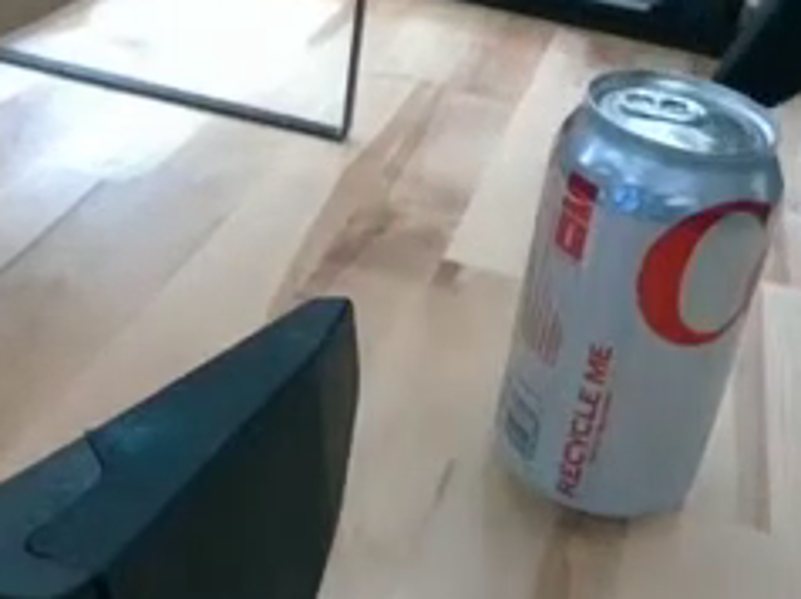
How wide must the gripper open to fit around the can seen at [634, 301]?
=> 6.0 centimeters
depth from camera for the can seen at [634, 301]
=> 28.2 centimeters
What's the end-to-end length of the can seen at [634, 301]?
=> 12.7 centimeters
